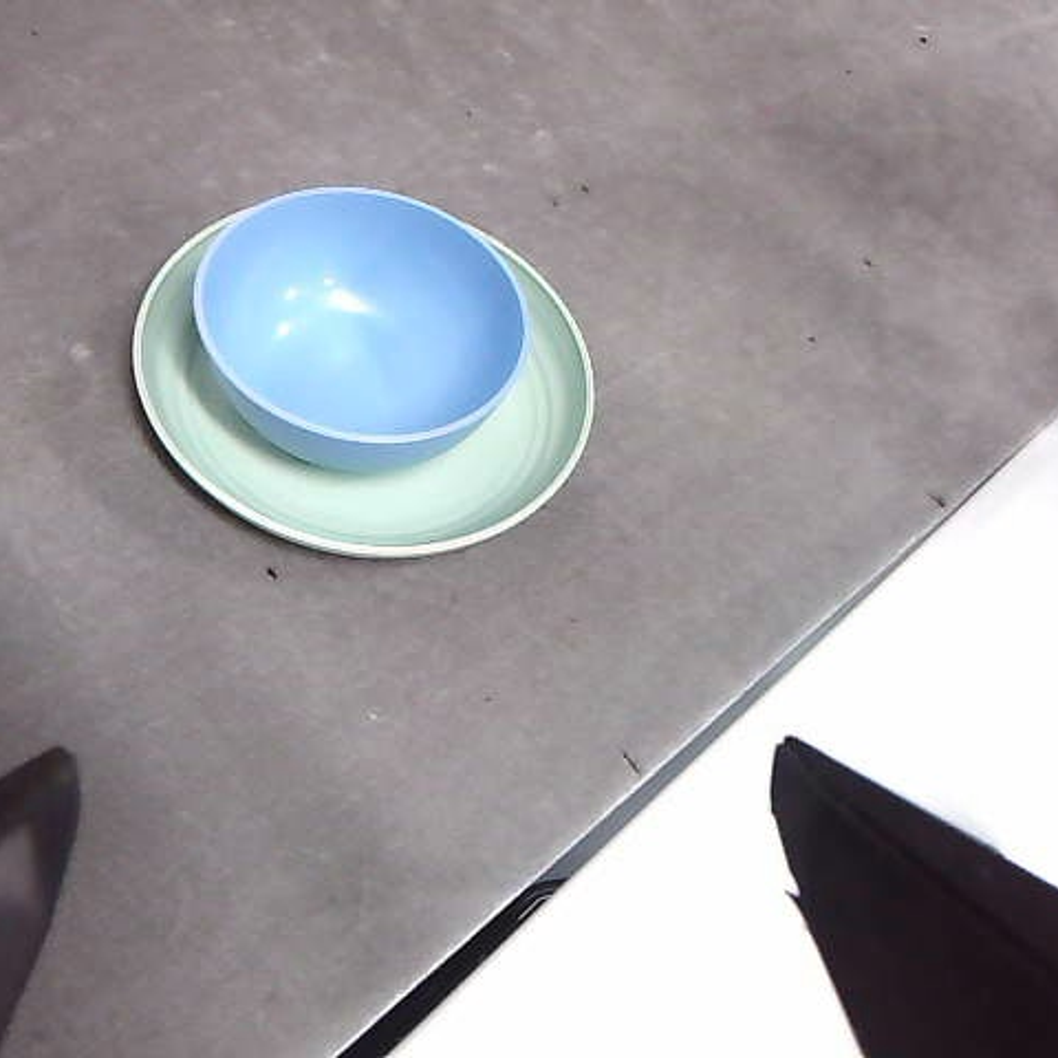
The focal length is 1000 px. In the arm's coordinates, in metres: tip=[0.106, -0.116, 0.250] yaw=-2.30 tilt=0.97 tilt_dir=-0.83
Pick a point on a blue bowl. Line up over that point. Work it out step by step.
Blue bowl: at (360, 320)
Going straight down, the gripper lands at: (324, 1049)
Gap right in the image ≈ -0.002 m
Gap up in the image ≈ 0.298 m
Image right, in the arm's axes = (cos(yaw), sin(yaw)) = (cos(-2.30), sin(-2.30)) = (-0.666, -0.746)
Image up, in the arm's axes = (-sin(yaw), cos(yaw)) = (0.746, -0.666)
Move = gap right · image right + gap up · image up = -0.002 · (-0.666, -0.746) + 0.298 · (0.746, -0.666) = (0.224, -0.197) m
Goal = tip + move = (0.106, -0.116) + (0.224, -0.197) = (0.330, -0.313) m
Distance to move = √(0.224² + (-0.197)²) = 0.298 m
Lined up before moving (within 0.02 m)? 0.298 ≥ 0.02, so no
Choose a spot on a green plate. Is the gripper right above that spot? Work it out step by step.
Green plate: at (439, 505)
Going straight down, the gripper lands at: (324, 1049)
Gap right in the image ≈ 0.036 m
Gap up in the image ≈ 0.205 m
Image right, in the arm's axes = (cos(yaw), sin(yaw)) = (cos(-2.30), sin(-2.30)) = (-0.666, -0.746)
Image up, in the arm's axes = (-sin(yaw), cos(yaw)) = (0.746, -0.666)
Move = gap right · image right + gap up · image up = 0.036 · (-0.666, -0.746) + 0.205 · (0.746, -0.666) = (0.129, -0.163) m
Goal = tip + move = (0.106, -0.116) + (0.129, -0.163) = (0.235, -0.279) m
Distance to move = √(0.129² + (-0.163)²) = 0.208 m
Lined up (within 0.02 m)? 0.208 ≥ 0.02, so no
